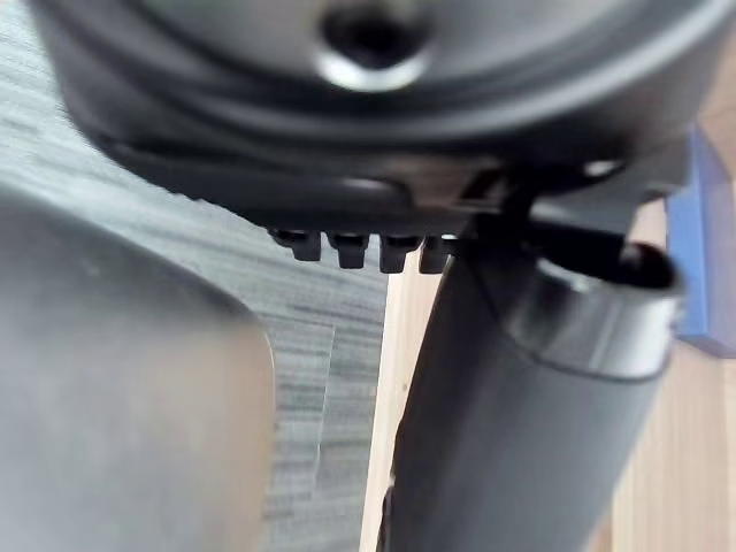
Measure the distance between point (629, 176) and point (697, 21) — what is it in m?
0.019

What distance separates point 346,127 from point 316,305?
637mm

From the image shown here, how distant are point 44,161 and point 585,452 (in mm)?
716

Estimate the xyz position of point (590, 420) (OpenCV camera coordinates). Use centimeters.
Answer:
(2.9, 1.8, 4.8)

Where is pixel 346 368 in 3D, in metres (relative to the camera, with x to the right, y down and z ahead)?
(-0.072, 0.151, 0.692)

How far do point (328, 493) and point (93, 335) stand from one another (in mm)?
669

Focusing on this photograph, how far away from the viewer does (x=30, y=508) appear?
2.50 inches

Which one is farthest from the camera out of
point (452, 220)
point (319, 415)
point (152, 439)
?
point (319, 415)

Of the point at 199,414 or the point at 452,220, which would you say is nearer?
the point at 452,220

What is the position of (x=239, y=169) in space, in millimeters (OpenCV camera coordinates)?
(-23, -20, 54)

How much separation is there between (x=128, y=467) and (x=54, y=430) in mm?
19

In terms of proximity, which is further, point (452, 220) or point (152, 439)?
point (152, 439)

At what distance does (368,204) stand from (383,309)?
0.689 m

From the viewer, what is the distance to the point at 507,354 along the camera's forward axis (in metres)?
0.049

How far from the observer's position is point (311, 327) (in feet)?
2.156

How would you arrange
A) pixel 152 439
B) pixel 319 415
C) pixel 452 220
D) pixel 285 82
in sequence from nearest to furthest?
pixel 285 82, pixel 452 220, pixel 152 439, pixel 319 415

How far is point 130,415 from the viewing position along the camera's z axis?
9.2 centimetres

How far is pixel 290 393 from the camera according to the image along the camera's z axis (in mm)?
628

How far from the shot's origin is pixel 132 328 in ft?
0.329

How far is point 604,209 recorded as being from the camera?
50 mm

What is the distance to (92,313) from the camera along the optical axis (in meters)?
0.093

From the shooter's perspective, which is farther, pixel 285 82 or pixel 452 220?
pixel 452 220

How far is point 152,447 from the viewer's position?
94 mm
